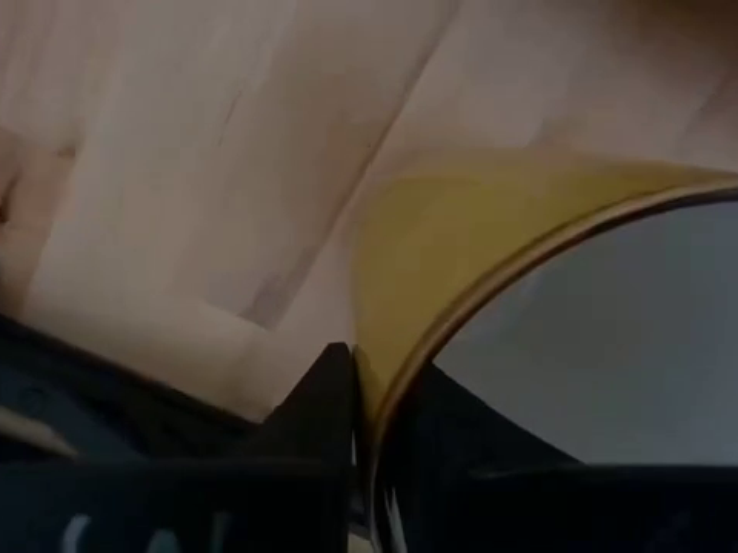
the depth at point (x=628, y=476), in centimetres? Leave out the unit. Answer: 3.7
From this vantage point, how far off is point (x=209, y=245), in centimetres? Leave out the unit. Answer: 18.1
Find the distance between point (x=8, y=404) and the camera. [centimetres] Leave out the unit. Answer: 17.0
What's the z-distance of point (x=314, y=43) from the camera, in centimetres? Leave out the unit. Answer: 16.1
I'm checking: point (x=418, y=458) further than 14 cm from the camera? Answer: No.
